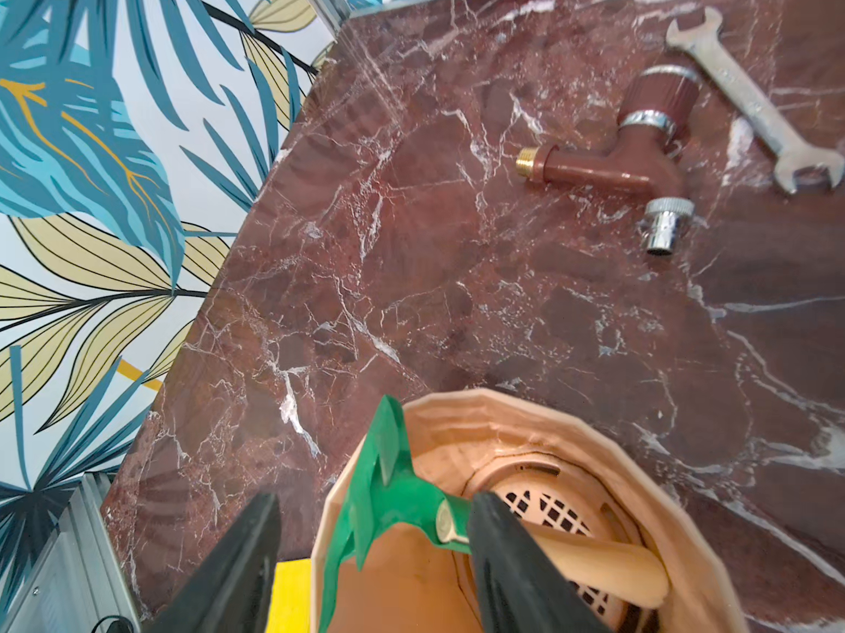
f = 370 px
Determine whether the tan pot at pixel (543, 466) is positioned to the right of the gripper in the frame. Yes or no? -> Yes.
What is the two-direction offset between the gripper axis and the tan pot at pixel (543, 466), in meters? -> 0.093 m to the right; 0.079 m down.
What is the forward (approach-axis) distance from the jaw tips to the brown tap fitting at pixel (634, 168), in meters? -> 0.178 m.
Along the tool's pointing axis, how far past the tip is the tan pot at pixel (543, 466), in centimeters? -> 8.2 cm.
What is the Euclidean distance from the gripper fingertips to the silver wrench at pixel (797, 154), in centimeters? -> 28.4 cm.
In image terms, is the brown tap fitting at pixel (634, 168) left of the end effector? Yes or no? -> No.
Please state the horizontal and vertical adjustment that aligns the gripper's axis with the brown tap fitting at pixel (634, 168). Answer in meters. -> 0.161 m to the right; 0.054 m up.
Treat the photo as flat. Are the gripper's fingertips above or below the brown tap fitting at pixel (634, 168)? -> Below.
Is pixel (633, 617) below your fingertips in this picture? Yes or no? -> Yes.
